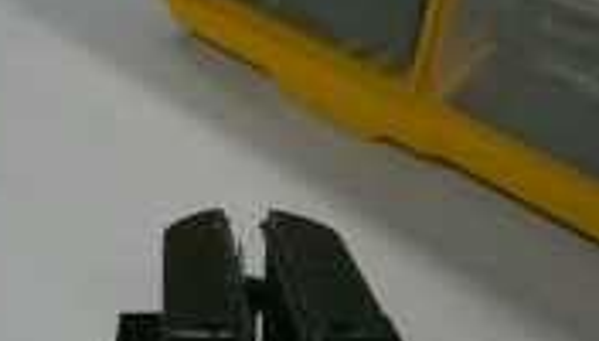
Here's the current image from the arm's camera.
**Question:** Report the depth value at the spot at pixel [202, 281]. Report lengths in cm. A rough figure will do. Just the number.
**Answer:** 9

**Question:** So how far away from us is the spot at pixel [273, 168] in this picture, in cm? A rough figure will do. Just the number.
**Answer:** 31

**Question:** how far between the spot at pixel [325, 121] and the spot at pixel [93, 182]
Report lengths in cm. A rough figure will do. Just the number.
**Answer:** 11

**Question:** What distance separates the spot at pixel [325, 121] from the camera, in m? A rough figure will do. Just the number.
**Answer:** 0.34

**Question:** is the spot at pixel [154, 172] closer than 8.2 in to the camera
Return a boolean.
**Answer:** false

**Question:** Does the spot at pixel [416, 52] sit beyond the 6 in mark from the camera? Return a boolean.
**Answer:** true

